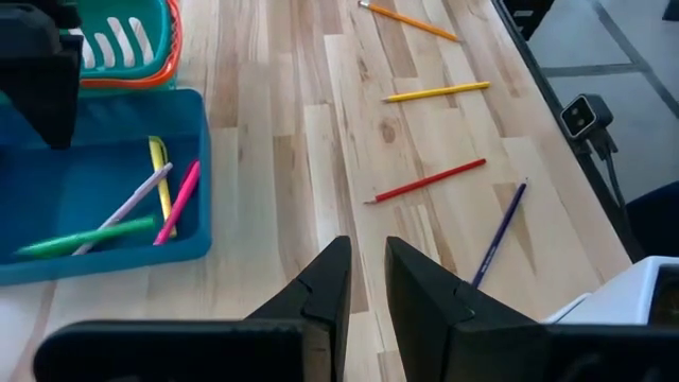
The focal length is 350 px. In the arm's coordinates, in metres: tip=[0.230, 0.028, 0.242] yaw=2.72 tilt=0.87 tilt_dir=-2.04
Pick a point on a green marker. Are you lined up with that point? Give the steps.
Green marker: pixel (50, 248)
Spot straight below the gripper: (339, 346)
Offset right in the image: about -0.301 m
Offset up in the image: about 0.089 m
Image right, in the arm's axes = (cos(yaw), sin(yaw)) = (cos(2.72), sin(2.72)) = (-0.912, 0.409)
Image up, in the arm's axes = (-sin(yaw), cos(yaw)) = (-0.409, -0.912)
Move = offset right * image right + offset up * image up = -0.301 * (-0.912, 0.409) + 0.089 * (-0.409, -0.912) = (0.238, -0.204) m
Target = tip + move = (0.230, 0.028) + (0.238, -0.204) = (0.468, -0.176) m
Distance to move = sqrt(0.238^2 + (-0.204)^2) = 0.313 m
Lined up (within 0.02 m)? 0.313 >= 0.02, so no
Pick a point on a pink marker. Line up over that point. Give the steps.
Pink marker: pixel (189, 184)
Spot straight below the gripper: (339, 346)
Offset right in the image: about -0.175 m
Offset up in the image: about 0.170 m
Image right, in the arm's axes = (cos(yaw), sin(yaw)) = (cos(2.72), sin(2.72)) = (-0.912, 0.409)
Image up, in the arm's axes = (-sin(yaw), cos(yaw)) = (-0.409, -0.912)
Move = offset right * image right + offset up * image up = -0.175 * (-0.912, 0.409) + 0.170 * (-0.409, -0.912) = (0.090, -0.227) m
Target = tip + move = (0.230, 0.028) + (0.090, -0.227) = (0.320, -0.199) m
Distance to move = sqrt(0.090^2 + (-0.227)^2) = 0.244 m
Lined up already (within 0.02 m)? 0.244 >= 0.02, so no
